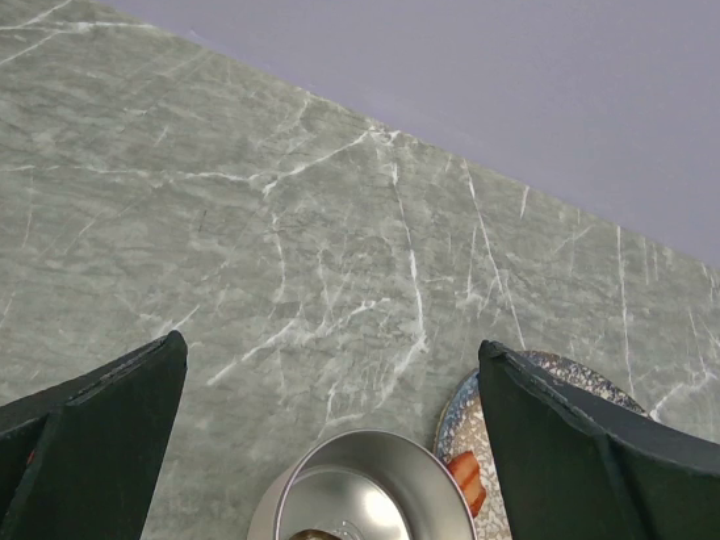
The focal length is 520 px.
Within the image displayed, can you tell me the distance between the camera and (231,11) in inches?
19.14

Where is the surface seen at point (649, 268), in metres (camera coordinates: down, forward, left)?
(-0.001, 0.653, -0.366)

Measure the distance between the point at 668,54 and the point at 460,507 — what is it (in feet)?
1.557

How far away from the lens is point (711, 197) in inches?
25.43

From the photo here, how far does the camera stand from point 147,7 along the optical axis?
0.482m

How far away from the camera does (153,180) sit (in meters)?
0.391

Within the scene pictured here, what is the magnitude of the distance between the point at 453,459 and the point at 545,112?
1.288 ft

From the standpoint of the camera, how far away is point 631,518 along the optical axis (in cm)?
6.8

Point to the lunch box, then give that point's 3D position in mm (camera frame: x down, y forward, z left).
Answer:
(367, 507), at (148, 314, -4)

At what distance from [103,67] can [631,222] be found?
63.5 centimetres

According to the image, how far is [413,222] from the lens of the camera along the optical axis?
498 millimetres

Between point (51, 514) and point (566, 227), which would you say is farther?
point (566, 227)

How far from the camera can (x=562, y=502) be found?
90 millimetres

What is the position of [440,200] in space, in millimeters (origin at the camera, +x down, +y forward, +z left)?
(-71, 535, -83)

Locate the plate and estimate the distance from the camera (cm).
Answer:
(460,427), 37.5 cm

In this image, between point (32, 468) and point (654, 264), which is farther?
point (654, 264)

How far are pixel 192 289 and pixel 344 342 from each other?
11.7cm

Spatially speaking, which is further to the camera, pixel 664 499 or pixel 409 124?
pixel 409 124

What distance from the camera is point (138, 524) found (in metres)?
0.116
